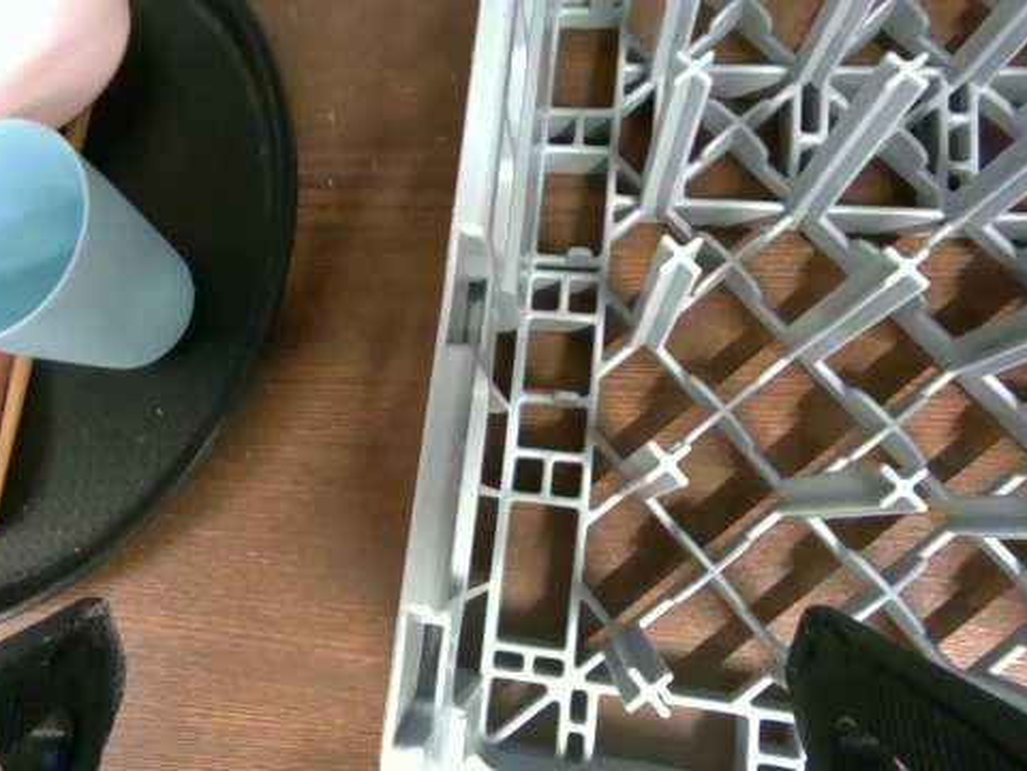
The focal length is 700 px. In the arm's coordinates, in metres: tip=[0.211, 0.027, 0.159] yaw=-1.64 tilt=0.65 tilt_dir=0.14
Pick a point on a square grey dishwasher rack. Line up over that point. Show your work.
Square grey dishwasher rack: at (782, 414)
Spot straight below the gripper: (519, 572)
Gap right in the picture ≈ 0.097 m
Gap up in the picture ≈ 0.058 m
Picture right, in the arm's axes = (cos(yaw), sin(yaw)) = (cos(-1.64), sin(-1.64)) = (-0.069, -0.998)
Picture up, in the arm's axes = (-sin(yaw), cos(yaw)) = (0.998, -0.069)
Move = gap right × picture right + gap up × picture up = 0.097 × (-0.069, -0.998) + 0.058 × (0.998, -0.069) = (0.051, -0.101) m
New position = tip + move = (0.211, 0.027) + (0.051, -0.101) = (0.262, -0.074) m
Length of the move = √(0.051² + (-0.101)²) = 0.113 m
Lined up to begin with (within 0.02 m)? 0.113 ≥ 0.02, so no
